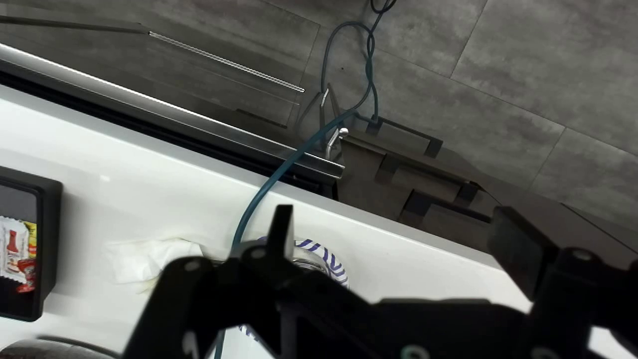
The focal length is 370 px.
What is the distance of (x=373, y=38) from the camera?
3.877 feet

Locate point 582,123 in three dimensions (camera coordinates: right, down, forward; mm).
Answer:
(913, -201, 1277)

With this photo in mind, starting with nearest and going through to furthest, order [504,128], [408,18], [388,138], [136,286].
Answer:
[136,286] < [388,138] < [408,18] < [504,128]

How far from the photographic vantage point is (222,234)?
17.27 inches

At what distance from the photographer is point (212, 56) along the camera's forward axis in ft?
3.840

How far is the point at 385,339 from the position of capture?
0.237ft

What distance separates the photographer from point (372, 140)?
0.868 meters

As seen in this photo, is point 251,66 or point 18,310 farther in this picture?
point 251,66

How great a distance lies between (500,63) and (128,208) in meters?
1.203

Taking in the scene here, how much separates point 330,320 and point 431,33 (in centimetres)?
125.4

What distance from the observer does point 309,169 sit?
1.535ft

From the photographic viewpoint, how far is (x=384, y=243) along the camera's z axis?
1.457ft

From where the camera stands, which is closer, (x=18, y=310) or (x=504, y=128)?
(x=18, y=310)

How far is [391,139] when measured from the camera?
3.397 ft

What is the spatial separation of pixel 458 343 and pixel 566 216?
4.378ft

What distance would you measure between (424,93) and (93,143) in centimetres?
107.0

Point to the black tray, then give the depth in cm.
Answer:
(50,249), 41.2 cm

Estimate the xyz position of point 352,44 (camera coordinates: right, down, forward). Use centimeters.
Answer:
(10.3, -44.5, 119.0)
